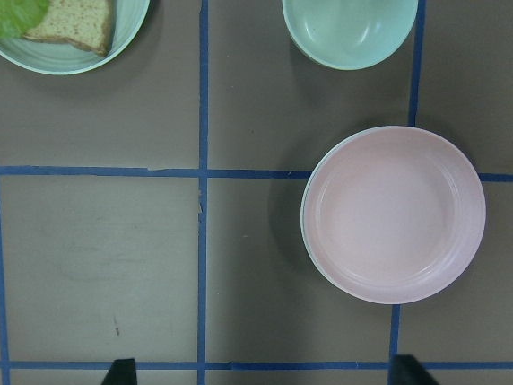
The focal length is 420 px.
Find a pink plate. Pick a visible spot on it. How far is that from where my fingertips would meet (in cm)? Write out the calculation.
Where the fingertips would meet: pixel (260, 366), depth ≈ 16.0 cm
Pink plate: pixel (394, 199), depth ≈ 48.8 cm
Forward = object depth − fingertip depth = 48.8 − 16.0 = 32.8 cm
Right of the fingertips ≈ 18.2 cm
Down from the fingertips ≈ -7.8 cm
Total distance = √(forward² + right² + down²) = √(32.8² + 18.2² + (-7.8)²) = 38.3 cm
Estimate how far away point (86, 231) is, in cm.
49.0
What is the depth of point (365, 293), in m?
0.484
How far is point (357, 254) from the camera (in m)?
0.495
